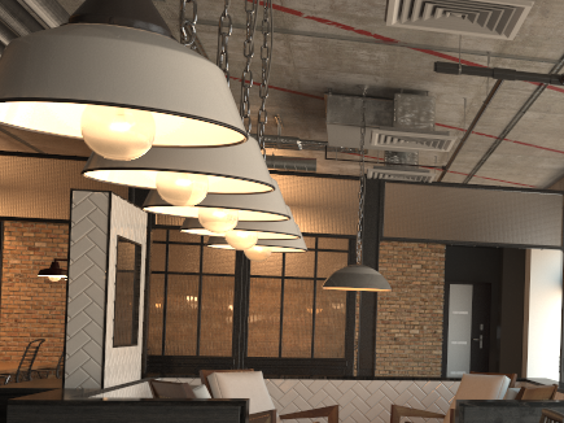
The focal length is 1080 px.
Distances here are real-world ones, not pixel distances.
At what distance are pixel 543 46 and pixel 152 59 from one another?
5.57m

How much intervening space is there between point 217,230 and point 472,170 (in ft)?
32.0

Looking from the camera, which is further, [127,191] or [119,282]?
[127,191]

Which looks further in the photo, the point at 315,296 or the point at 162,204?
the point at 315,296

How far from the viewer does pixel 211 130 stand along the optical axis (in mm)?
1999

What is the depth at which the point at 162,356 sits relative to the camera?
1205cm

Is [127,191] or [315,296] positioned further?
[315,296]

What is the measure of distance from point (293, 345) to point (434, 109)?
412 cm

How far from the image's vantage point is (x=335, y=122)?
9.12 meters

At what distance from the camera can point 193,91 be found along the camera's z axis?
1.77 metres

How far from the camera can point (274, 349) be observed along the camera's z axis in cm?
1202

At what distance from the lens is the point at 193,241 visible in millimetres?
12163

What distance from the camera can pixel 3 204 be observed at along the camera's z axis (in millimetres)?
11217

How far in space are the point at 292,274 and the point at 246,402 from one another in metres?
5.30

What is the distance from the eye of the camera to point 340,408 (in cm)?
1014

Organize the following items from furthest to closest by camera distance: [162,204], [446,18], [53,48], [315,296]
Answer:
[315,296], [446,18], [162,204], [53,48]

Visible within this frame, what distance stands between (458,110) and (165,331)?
4.23 metres

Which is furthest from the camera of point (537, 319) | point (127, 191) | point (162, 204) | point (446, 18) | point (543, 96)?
point (537, 319)

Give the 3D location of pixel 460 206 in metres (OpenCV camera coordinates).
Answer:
(1.65, -0.08, 11.02)

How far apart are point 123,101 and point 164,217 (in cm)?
947

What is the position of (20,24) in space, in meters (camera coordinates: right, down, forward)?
(-1.17, -0.89, 6.35)

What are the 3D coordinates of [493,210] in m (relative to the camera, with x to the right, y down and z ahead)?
(1.97, -0.05, 11.00)

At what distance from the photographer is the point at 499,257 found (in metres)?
17.7
